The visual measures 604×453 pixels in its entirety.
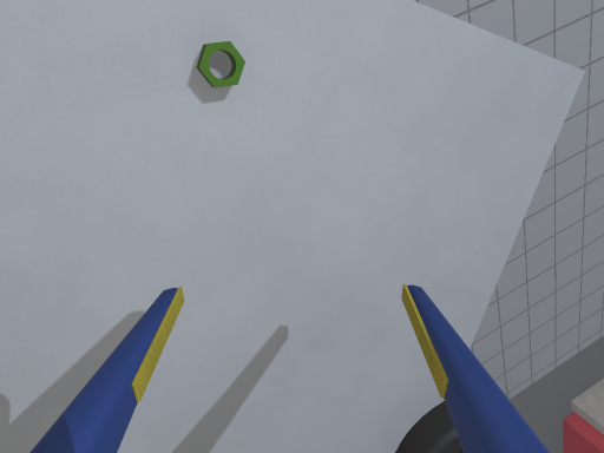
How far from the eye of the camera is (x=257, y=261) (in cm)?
16.0

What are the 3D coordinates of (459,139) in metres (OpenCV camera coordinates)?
(0.071, -0.039, 0.175)

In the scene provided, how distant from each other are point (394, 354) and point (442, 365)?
0.128 m

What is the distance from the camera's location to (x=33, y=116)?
11.4 cm

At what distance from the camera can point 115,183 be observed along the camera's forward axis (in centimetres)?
12.9

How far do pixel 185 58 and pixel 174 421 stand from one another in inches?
5.94

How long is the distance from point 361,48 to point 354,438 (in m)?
0.206

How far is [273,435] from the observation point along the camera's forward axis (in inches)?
7.90

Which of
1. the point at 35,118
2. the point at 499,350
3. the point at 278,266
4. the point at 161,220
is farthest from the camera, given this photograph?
the point at 499,350

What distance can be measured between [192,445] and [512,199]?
200 mm

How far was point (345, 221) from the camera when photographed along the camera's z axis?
6.63 inches

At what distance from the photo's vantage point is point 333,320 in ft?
0.613

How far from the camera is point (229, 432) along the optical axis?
18.8cm

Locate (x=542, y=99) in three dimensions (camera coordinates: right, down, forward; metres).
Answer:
(0.114, -0.060, 0.185)

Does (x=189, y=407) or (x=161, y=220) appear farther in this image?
(x=189, y=407)

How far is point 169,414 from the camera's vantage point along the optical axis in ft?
0.562

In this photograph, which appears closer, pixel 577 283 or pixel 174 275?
pixel 174 275
